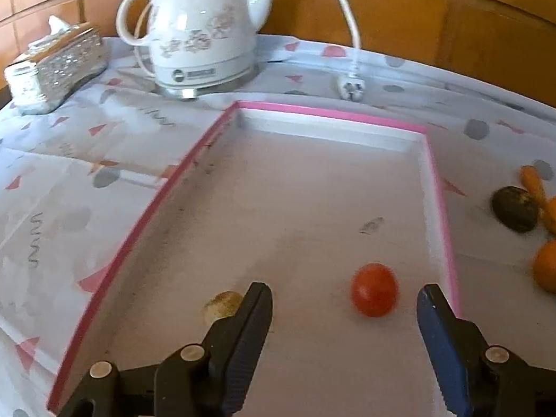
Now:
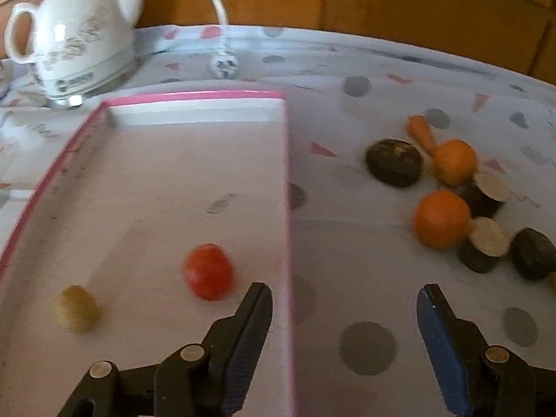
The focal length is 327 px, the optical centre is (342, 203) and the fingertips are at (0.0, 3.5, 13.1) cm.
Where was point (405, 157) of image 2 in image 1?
[527, 205]
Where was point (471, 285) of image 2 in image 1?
out of view
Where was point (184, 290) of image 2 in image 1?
[345, 305]
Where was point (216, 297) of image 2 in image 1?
[380, 314]
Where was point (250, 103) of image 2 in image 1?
[392, 132]
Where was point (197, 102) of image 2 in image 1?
[338, 121]
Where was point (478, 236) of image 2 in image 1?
out of view
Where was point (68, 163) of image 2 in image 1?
[200, 157]
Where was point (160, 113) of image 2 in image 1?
[295, 125]
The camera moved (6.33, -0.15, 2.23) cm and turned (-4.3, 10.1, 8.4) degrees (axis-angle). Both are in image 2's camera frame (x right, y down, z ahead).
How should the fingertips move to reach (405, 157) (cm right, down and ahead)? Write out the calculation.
Match in image 1: (527, 205)
Lens distortion: too large to triangulate
Depth: about 25.5 cm
Right of the camera = (x - centre x) * depth / focal length = (405 - 342) * 25.5 / 327 = 4.9 cm
Down from the camera = (y - centre y) * depth / focal length = (157 - 203) * 25.5 / 327 = -3.6 cm
Offset = (right, down, depth) - fingertips = (4.9, -3.6, 25.5) - (0.0, 3.5, 13.1) = (4.9, -7.1, 12.4) cm
Between the fingers? no
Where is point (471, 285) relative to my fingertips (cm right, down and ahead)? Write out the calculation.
Match in image 1: out of view, so can't triangulate
Depth: about 20.2 cm
Right of the camera: about 8.6 cm
Down from the camera: about 5.5 cm
Offset = (right, down, depth) - fingertips = (8.6, 5.5, 20.2) - (0.0, 3.5, 13.1) = (8.6, 2.0, 7.1) cm
Between the fingers? no
